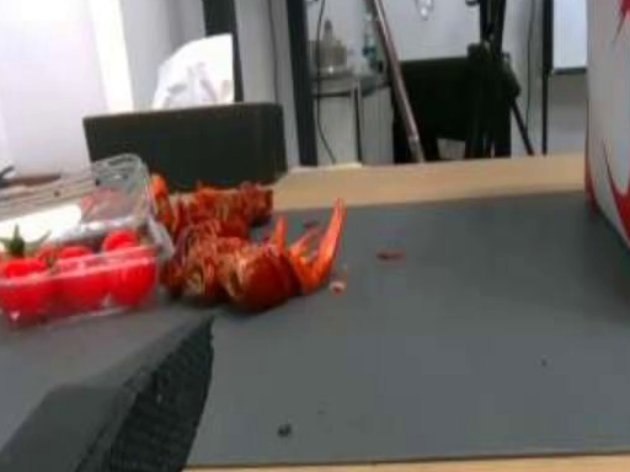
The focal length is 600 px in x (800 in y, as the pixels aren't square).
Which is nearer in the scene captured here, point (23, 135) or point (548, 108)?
point (23, 135)

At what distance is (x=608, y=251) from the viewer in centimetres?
38.9

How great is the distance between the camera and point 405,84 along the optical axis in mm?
2672

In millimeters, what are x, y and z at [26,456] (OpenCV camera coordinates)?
(-43, 26, 97)

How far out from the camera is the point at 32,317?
391 mm

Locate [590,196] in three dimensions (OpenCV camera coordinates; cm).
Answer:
(24.1, -2.7, 49.8)

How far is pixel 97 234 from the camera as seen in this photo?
17.03 inches

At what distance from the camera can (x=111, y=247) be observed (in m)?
0.423

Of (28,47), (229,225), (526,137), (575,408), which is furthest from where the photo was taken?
(526,137)

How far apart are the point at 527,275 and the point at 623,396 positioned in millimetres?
140

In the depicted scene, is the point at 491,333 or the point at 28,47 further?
the point at 28,47

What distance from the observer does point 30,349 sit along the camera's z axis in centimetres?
35.8

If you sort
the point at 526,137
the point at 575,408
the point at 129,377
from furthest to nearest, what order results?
the point at 526,137
the point at 575,408
the point at 129,377

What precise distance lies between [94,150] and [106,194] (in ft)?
1.029

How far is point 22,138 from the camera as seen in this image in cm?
93.2

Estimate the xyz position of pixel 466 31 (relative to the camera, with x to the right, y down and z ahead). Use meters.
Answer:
(0.694, -0.696, 2.702)

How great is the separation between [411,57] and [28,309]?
257.5 cm

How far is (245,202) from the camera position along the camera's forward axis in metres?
0.541

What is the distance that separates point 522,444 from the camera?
0.212 m

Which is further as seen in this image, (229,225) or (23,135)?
(23,135)

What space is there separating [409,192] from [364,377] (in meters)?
0.360

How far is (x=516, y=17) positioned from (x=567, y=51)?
234 millimetres

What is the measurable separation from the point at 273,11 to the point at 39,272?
3.198 ft
